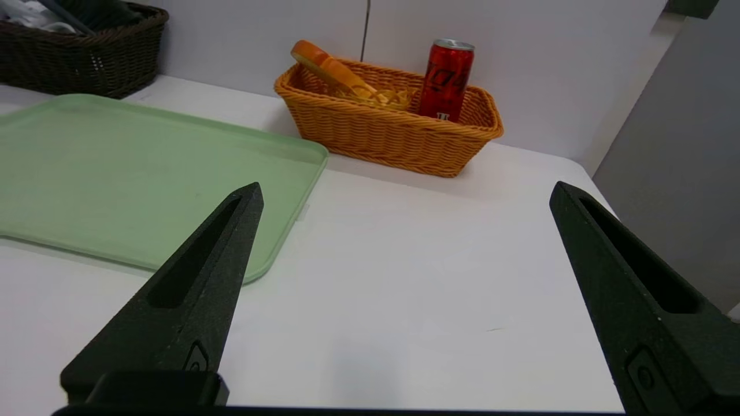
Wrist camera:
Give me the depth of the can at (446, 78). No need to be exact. 47 cm
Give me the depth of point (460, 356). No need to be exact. 28 cm
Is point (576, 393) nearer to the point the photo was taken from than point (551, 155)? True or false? true
